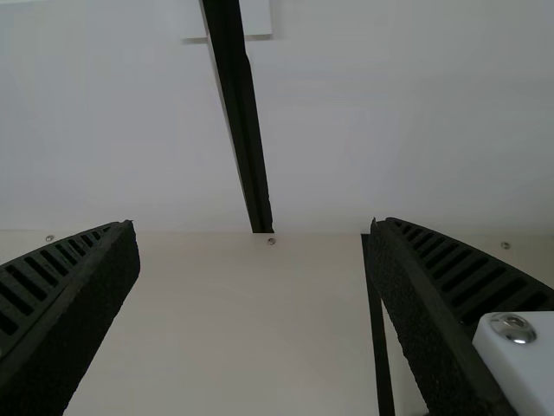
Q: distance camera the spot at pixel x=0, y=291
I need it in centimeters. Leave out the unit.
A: 7.6
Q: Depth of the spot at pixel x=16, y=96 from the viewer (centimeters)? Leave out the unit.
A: 44.8
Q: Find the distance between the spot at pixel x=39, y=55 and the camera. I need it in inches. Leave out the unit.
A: 15.8
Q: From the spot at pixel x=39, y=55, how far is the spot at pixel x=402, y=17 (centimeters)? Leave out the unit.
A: 41.6
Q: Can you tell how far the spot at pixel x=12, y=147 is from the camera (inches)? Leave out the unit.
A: 20.3
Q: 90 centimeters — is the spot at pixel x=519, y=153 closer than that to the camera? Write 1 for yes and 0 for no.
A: 1
